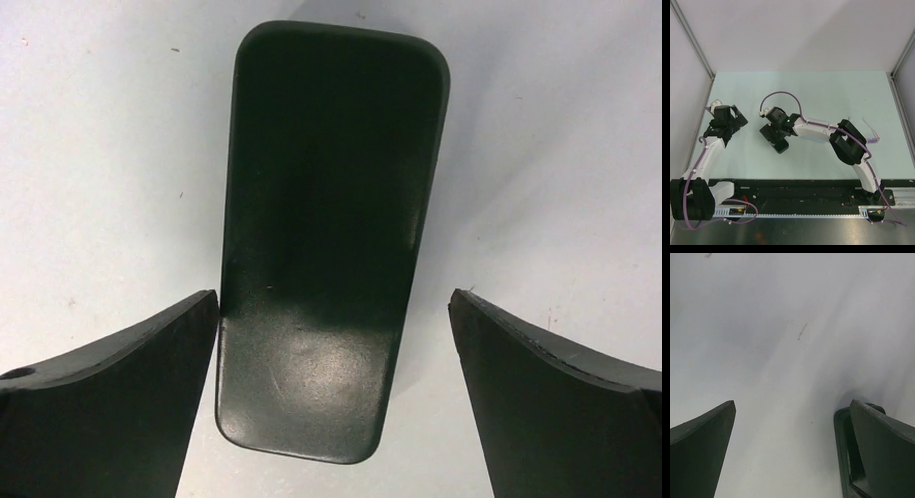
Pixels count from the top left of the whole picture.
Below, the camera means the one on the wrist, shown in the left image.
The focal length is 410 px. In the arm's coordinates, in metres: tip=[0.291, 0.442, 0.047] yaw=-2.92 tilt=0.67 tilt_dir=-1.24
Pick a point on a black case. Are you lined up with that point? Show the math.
Black case: pixel (332, 207)
Spot straight below the gripper: (332, 297)
Offset right in the picture ~ 0.000 m
Offset up in the picture ~ 0.033 m
Picture right, in the arm's axes = (cos(yaw), sin(yaw)) = (cos(-2.92), sin(-2.92)) = (-0.976, -0.220)
Picture up, in the arm's axes = (-sin(yaw), cos(yaw)) = (0.220, -0.976)
Move = offset right * picture right + offset up * picture up = 0.000 * (-0.976, -0.220) + 0.033 * (0.220, -0.976) = (0.007, -0.032) m
Goal = tip + move = (0.291, 0.442) + (0.007, -0.032) = (0.298, 0.410) m
Length of the move = sqrt(0.007**2 + (-0.032)**2) = 0.033 m
Lined up (within 0.02 m)? 0.033 >= 0.02, so no
